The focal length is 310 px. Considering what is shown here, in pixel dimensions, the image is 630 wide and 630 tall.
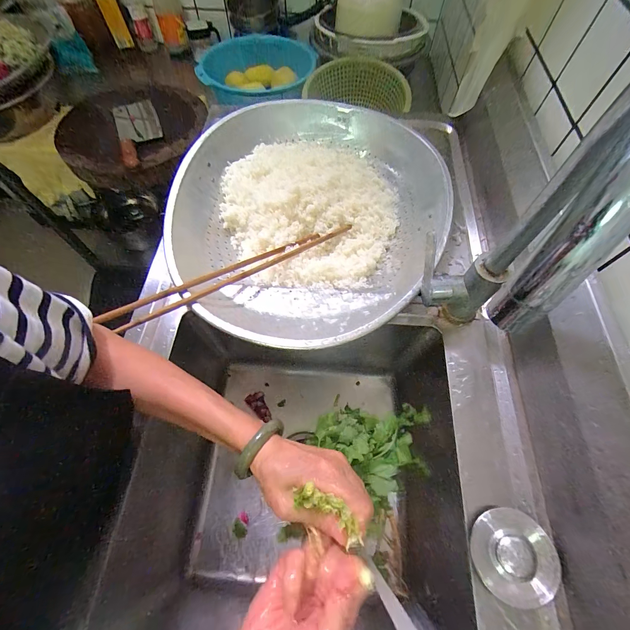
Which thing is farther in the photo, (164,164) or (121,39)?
(121,39)

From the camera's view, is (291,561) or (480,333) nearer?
(291,561)

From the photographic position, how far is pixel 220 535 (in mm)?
558

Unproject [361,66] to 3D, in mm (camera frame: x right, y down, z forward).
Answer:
(125, -672, 828)

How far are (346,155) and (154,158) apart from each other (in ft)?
1.545

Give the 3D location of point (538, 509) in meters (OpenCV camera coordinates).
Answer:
(0.254, 0.221, 0.348)

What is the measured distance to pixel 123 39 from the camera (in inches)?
40.42

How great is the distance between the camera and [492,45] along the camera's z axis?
54.4cm

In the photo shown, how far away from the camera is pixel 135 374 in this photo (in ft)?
1.058

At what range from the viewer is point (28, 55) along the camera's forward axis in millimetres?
751

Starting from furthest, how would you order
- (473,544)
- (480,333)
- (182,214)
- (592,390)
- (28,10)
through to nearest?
1. (28,10)
2. (182,214)
3. (480,333)
4. (473,544)
5. (592,390)

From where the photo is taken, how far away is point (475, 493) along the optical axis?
1.197ft

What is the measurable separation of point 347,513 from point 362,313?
0.273 metres

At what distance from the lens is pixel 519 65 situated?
0.531m

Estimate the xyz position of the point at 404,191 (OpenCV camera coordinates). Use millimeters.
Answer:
(184, -254, 629)

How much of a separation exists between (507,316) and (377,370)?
1.738 ft

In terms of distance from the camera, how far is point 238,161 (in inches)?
24.45

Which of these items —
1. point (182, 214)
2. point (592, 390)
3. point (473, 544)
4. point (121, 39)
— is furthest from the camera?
point (121, 39)

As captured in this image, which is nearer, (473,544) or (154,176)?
(473,544)

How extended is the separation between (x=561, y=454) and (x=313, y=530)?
0.274m

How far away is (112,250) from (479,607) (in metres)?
1.785

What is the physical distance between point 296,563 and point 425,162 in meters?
0.655

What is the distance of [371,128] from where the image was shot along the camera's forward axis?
2.175ft
